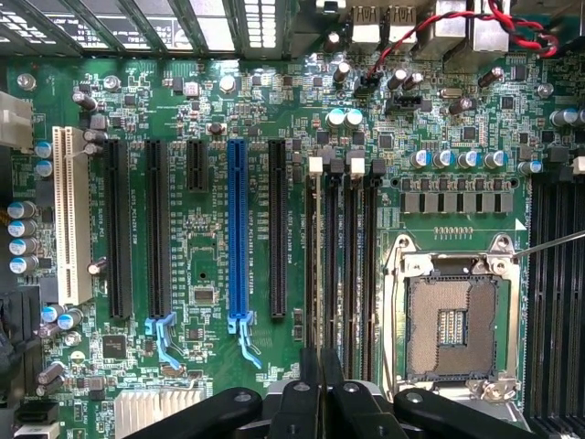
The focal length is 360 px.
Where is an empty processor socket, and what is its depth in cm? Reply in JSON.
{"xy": [452, 324], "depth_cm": 19.9}
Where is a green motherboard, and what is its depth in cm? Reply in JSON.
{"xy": [211, 238], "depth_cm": 19.2}
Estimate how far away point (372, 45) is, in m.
0.178
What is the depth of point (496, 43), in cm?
16.4
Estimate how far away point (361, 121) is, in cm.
18.5
